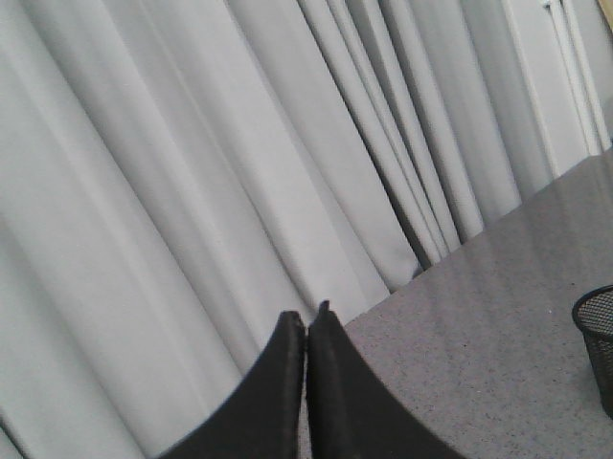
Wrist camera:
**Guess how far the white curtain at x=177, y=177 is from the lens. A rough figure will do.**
Around 65 cm.

